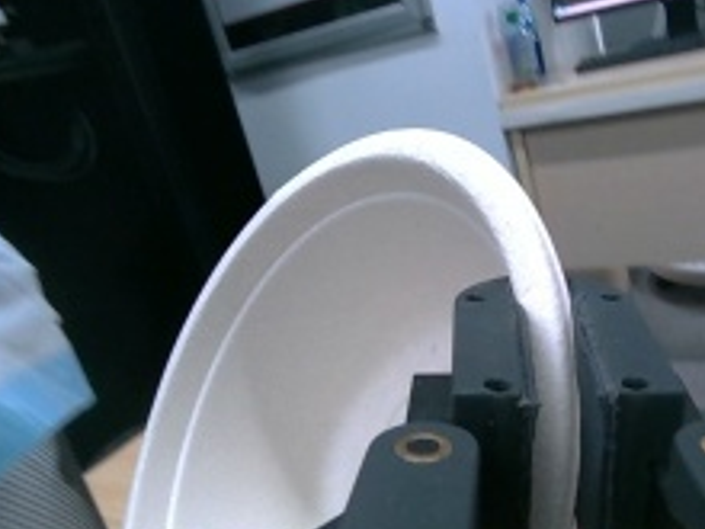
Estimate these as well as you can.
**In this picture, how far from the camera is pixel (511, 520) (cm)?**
I'd say 8 centimetres.

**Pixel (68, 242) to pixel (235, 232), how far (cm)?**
Best guess: 34 centimetres.

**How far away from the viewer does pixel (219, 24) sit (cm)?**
Approximately 177 centimetres.

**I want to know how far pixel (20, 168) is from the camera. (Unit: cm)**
Looks like 153 centimetres.

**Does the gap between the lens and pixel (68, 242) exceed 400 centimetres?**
no

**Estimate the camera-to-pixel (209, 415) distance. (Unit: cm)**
21 centimetres from the camera.

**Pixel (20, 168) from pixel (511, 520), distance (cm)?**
It comes to 161 centimetres.

